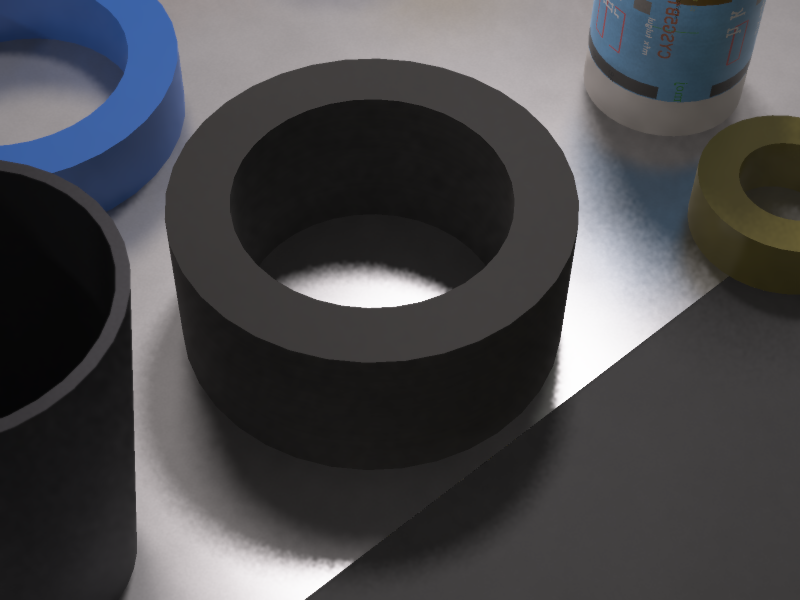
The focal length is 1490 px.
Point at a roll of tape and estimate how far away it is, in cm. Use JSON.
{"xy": [368, 165], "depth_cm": 44.3}
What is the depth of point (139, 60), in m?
0.47
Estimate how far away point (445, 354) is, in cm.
36.6
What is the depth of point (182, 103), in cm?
48.0
